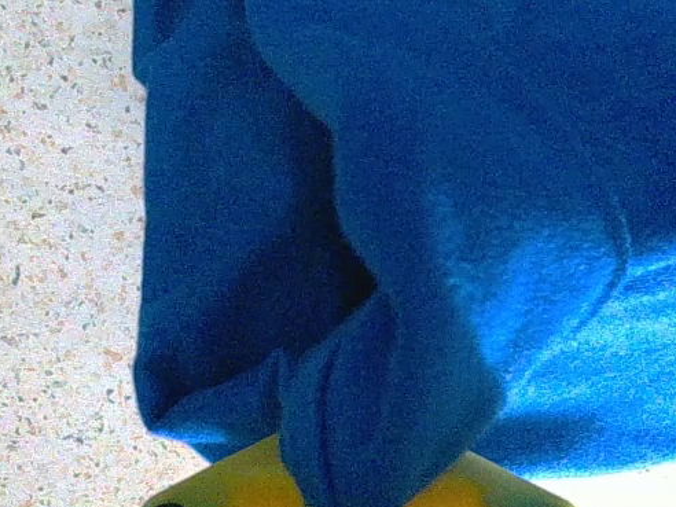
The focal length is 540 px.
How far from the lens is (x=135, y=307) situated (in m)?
0.191

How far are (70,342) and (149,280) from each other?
53 mm

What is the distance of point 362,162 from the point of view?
5.12 inches

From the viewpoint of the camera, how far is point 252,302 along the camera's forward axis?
16.1cm

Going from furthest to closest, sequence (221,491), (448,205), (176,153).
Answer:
(176,153), (448,205), (221,491)

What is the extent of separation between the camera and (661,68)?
151mm

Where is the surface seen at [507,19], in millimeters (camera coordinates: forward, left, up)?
(154, -50, 68)

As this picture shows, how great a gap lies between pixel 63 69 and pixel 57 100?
11mm

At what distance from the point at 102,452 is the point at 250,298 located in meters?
0.098

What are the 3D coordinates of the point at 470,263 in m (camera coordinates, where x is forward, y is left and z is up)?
(0.119, -0.030, -0.002)

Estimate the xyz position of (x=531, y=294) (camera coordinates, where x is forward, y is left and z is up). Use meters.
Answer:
(0.127, -0.046, -0.010)

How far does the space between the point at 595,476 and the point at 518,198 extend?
113 millimetres

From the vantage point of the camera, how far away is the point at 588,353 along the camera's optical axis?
156 mm

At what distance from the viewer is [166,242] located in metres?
0.168

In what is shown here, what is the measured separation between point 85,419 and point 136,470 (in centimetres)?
2.7

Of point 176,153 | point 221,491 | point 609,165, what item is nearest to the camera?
point 221,491

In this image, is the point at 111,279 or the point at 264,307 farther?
the point at 111,279

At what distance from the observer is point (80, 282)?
19.2 centimetres

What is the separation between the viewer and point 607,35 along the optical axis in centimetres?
15.3

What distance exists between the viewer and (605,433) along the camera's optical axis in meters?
0.166

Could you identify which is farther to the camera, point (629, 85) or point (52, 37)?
point (52, 37)

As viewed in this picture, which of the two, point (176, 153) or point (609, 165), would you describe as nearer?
point (609, 165)

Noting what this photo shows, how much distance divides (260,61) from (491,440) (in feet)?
0.451
